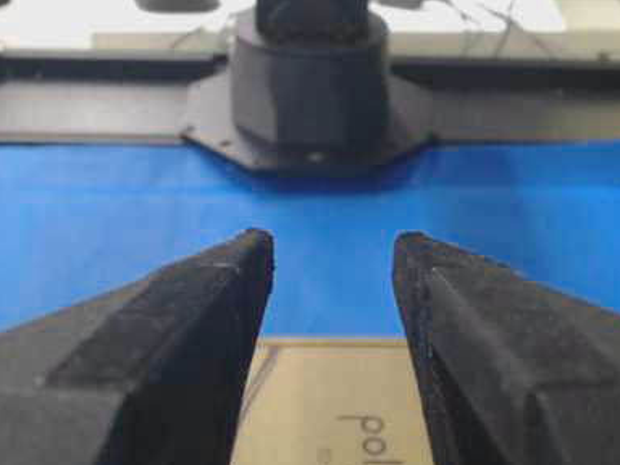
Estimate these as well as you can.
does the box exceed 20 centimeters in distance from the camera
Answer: Yes.
